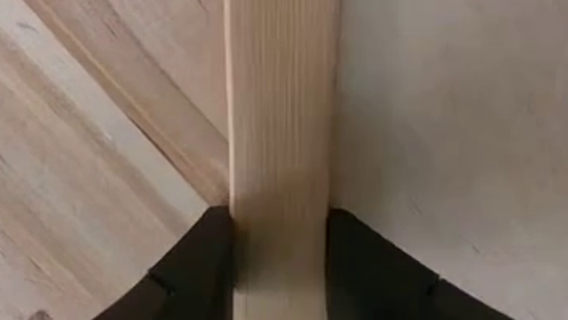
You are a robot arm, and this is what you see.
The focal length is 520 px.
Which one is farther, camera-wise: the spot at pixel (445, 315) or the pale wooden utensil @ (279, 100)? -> the pale wooden utensil @ (279, 100)
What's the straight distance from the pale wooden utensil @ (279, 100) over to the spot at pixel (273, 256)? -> about 31 mm
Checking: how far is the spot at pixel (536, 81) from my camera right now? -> about 107 mm
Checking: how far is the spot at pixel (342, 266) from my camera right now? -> about 90 mm
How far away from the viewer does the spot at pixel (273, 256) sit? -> about 105 mm
